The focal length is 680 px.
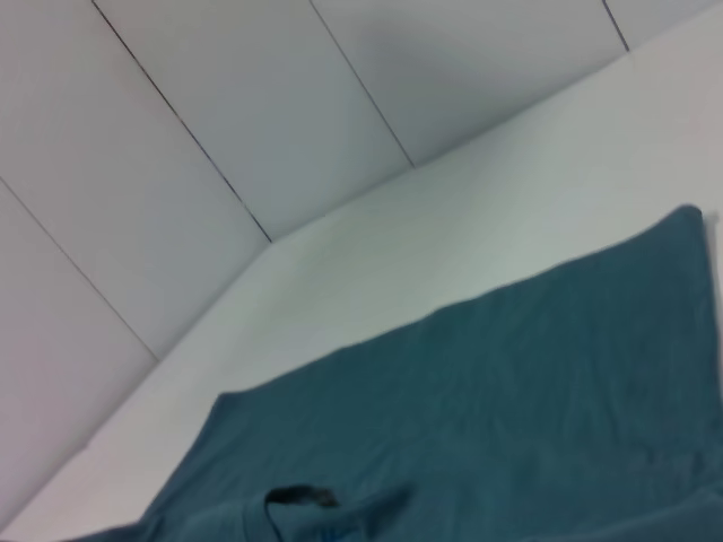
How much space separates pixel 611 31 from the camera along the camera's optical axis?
96.9cm

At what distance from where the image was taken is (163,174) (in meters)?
1.290

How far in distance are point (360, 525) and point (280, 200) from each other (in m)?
1.012

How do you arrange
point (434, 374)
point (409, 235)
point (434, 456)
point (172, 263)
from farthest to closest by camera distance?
point (172, 263), point (409, 235), point (434, 374), point (434, 456)

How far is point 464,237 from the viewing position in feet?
2.483

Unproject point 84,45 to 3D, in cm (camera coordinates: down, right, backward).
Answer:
(-40.7, -50.5, -123.0)

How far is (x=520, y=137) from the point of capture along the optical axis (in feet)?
3.132

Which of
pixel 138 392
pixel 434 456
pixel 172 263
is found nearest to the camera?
pixel 434 456

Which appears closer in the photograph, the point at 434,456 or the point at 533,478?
the point at 533,478

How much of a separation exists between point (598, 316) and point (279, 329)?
1.688 ft

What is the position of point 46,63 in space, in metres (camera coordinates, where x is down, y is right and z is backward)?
(-0.356, -0.542, -1.168)

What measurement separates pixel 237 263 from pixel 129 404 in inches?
15.84

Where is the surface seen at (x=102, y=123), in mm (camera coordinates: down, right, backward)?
(-267, -469, -1220)

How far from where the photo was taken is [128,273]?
3.876 ft

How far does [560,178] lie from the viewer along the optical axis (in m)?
0.726

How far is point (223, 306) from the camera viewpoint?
1.224 m

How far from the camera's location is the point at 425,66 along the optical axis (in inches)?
42.92

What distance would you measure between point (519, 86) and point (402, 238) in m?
0.341

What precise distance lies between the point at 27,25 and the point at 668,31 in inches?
39.65

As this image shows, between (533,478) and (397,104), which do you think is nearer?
(533,478)

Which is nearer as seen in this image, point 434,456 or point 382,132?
point 434,456

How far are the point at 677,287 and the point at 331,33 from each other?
830mm

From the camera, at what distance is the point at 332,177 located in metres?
1.290
